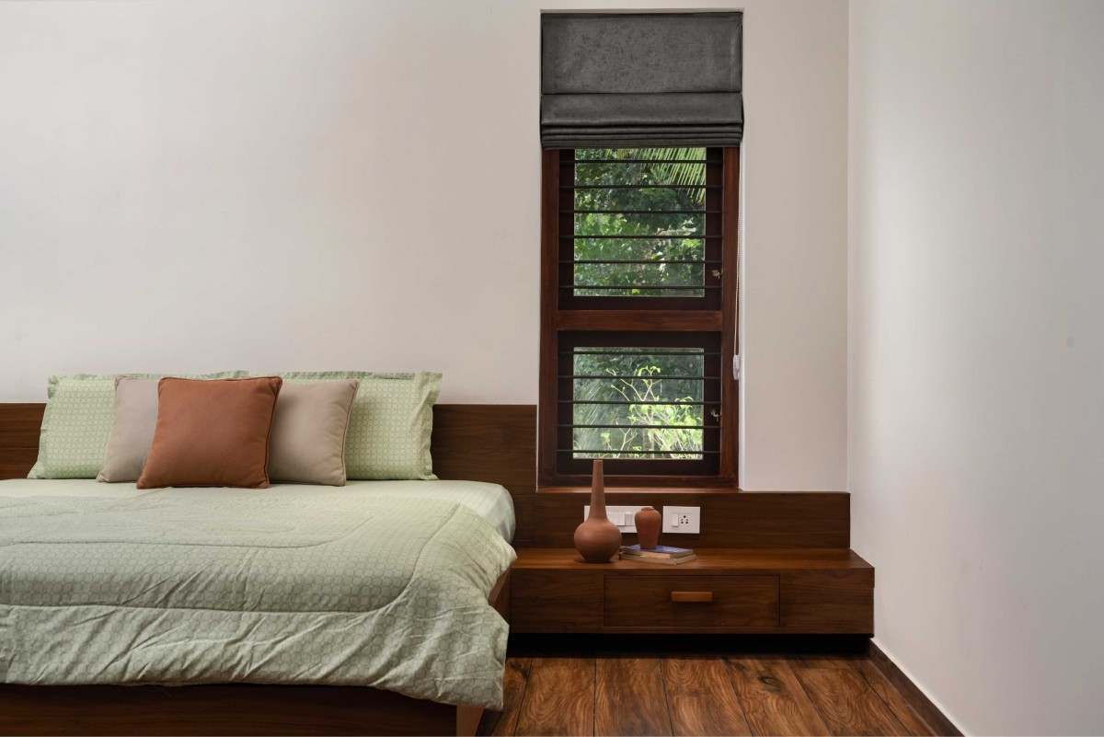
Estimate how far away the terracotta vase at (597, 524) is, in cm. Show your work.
Endpoints: (602, 461), (578, 553)
Physical size ≈ 30.4 cm
Size in the image = √((602 - 578)² + (553 - 461)²) = 95 px
Focal length ≈ 880 px
Depth = focal length × physical size / size in the image = 880 × 30.4 / 95 = 281.6 cm
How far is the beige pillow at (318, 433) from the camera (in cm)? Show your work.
Endpoints: (312, 382), (312, 484)
Physical size ≈ 32.4 cm
Size in the image = 484 - 382 = 102 px
Depth = focal length × physical size / size in the image = 880 × 32.4 / 102 = 279.5 cm
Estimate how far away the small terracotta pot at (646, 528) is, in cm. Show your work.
Endpoints: (646, 506), (652, 549)
Physical size ≈ 14.2 cm
Size in the image = √((652 - 646)² + (549 - 506)²) = 43 px
Depth = focal length × physical size / size in the image = 880 × 14.2 / 43 = 290.6 cm
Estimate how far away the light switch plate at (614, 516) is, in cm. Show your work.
Endpoints: (583, 507), (643, 508)
Physical size ≈ 20.8 cm
Size in the image = √((643 - 583)² + (508 - 507)²) = 60 px
Depth = focal length × physical size / size in the image = 880 × 20.8 / 60 = 305.1 cm
